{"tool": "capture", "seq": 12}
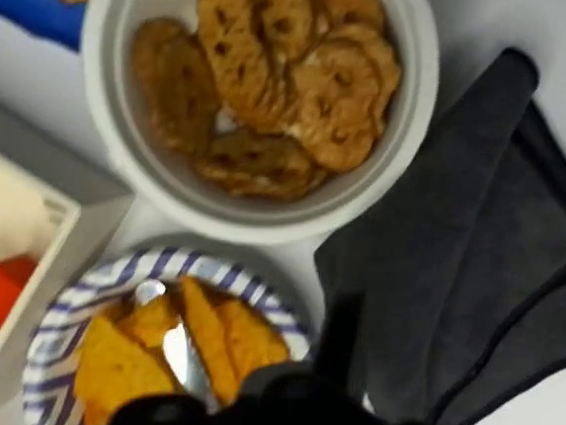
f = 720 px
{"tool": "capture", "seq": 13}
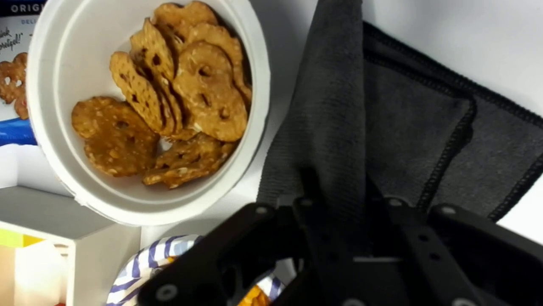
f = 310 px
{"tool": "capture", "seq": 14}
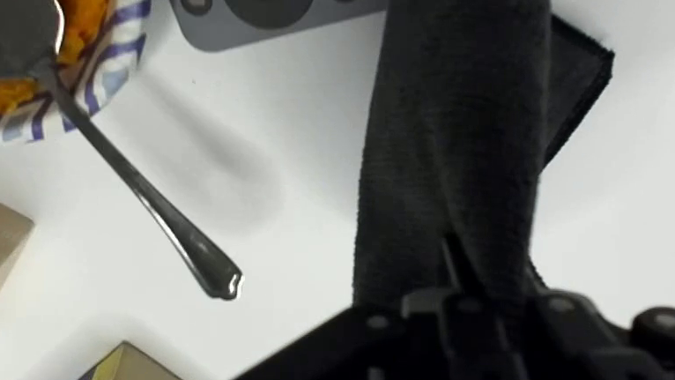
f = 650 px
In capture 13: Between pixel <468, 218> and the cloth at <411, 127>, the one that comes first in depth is pixel <468, 218>.
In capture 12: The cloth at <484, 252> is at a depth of 14.4 in.
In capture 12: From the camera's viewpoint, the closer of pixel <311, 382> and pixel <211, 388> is pixel <311, 382>.
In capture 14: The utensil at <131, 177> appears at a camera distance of 10.2 in.
